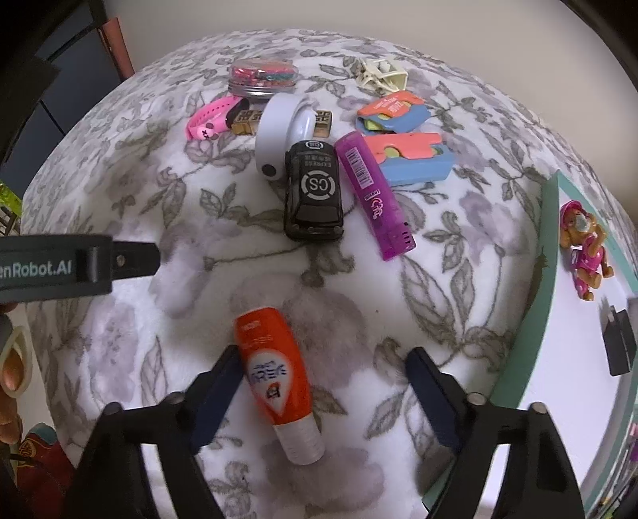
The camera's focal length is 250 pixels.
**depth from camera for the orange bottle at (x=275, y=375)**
It's 9.6 centimetres away.

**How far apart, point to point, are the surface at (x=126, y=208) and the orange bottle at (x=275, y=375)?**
The distance is about 18.7 centimetres.

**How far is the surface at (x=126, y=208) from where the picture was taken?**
15.1 centimetres.

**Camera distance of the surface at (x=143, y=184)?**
I'd estimate 15.8 centimetres.

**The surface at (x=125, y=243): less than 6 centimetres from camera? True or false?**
false

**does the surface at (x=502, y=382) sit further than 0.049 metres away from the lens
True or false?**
true

